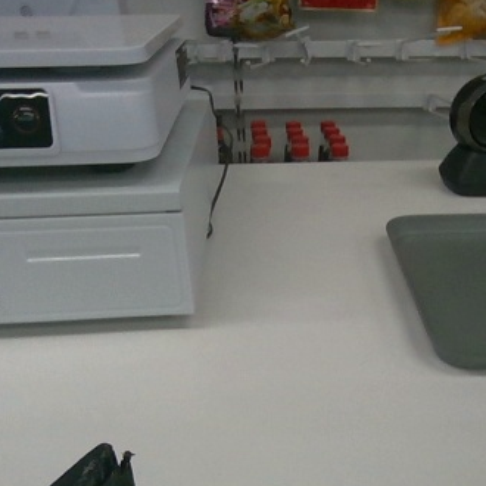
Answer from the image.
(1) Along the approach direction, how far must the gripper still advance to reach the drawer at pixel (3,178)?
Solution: 34.3 centimeters or so.
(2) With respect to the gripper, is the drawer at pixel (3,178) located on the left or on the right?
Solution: I'm going with left.
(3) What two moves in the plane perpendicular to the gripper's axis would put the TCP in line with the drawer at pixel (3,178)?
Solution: Move 22.2 centimeters to the left and 5.8 centimeters down.
